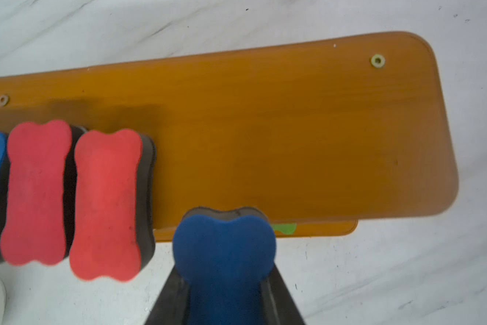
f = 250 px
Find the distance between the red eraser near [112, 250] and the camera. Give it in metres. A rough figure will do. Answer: 0.13
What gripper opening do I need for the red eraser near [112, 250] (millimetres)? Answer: 38
